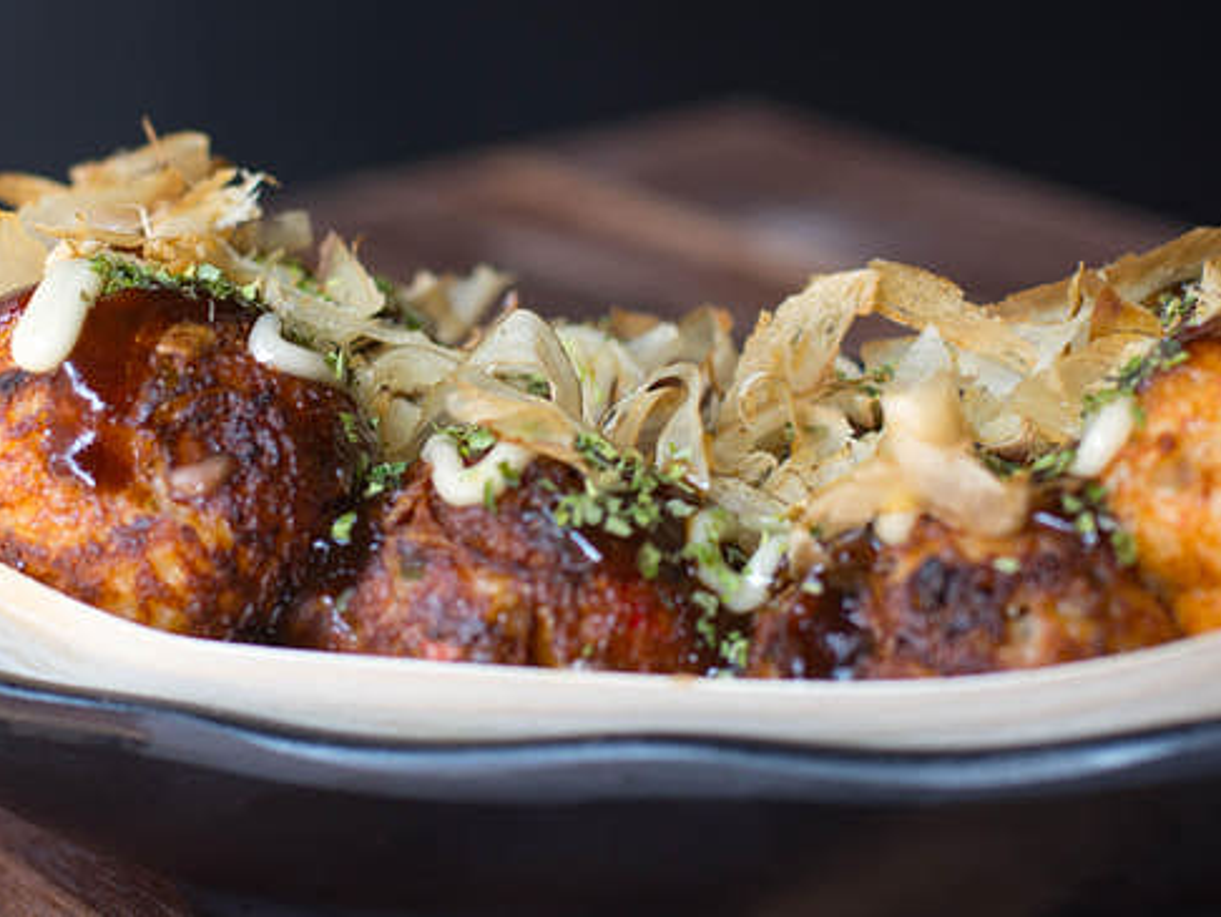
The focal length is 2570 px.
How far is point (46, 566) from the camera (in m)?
0.239
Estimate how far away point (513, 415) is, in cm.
23.8
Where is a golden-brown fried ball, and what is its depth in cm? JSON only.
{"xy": [131, 461], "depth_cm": 23.7}
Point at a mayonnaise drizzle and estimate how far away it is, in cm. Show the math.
Position in the image: (56, 315)
Edges: (26, 368), (86, 260)
Apparent size = sqrt((86 - 26)**2 + (368 - 260)**2) = 124 px
Real size ~ 1.2 cm
Distance = focal length * real size / apparent size = 2570 * 1.2 / 124 = 24.9 cm
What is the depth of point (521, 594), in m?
0.230
